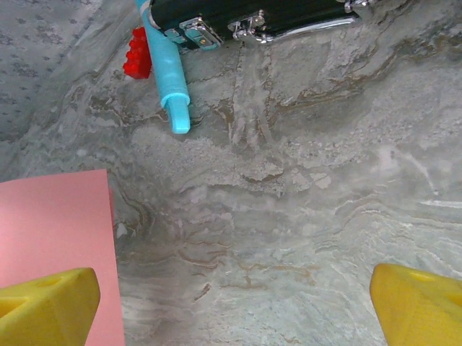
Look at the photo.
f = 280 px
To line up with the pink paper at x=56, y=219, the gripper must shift left.
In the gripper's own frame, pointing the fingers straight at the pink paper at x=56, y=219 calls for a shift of 0.136 metres left and 0.052 metres down.
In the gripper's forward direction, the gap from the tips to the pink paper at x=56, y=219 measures 0.111 metres.
